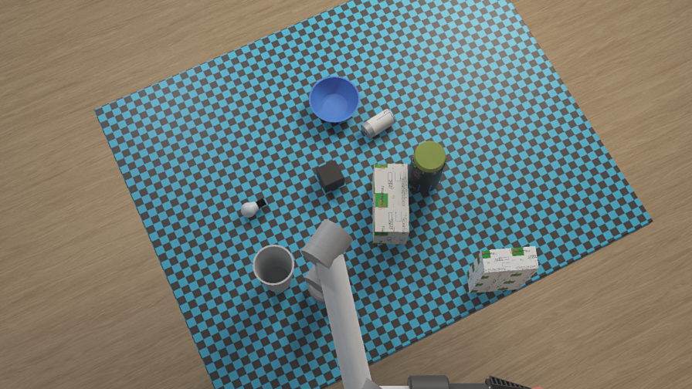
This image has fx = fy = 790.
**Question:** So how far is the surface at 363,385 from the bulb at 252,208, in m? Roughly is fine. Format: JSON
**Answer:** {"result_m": 0.5}

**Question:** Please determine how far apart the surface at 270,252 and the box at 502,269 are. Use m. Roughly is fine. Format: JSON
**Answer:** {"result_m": 0.4}

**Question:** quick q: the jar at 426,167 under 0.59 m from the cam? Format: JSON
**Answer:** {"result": false}

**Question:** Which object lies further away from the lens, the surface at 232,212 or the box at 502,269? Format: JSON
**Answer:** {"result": "surface at 232,212"}

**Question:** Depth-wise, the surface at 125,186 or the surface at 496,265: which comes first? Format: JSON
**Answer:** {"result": "surface at 496,265"}

